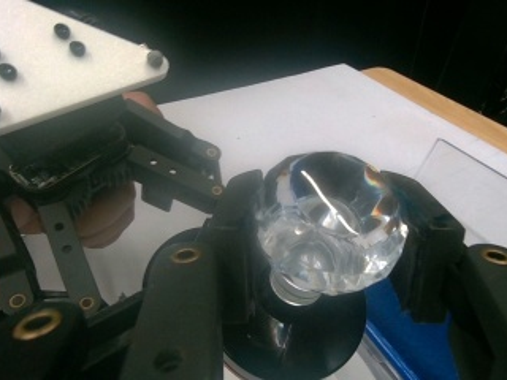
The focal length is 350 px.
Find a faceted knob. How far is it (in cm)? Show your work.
Location: (331, 227)
Endpoints: (260, 240), (398, 204)
Apparent size = sqrt((398 - 260)^2 + (240 - 204)^2) = 143 px
Real size ≈ 3.5 cm
Distance = focal length * real size / apparent size = 350 * 3.5 / 143 = 8.6 cm
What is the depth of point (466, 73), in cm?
137.3
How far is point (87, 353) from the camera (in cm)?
6.0
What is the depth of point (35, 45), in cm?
10.4
